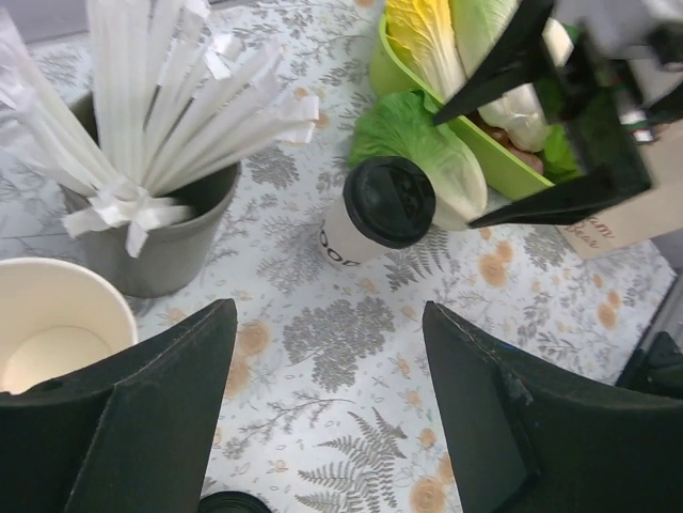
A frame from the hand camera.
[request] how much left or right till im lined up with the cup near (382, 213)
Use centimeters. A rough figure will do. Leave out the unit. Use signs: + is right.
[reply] 4
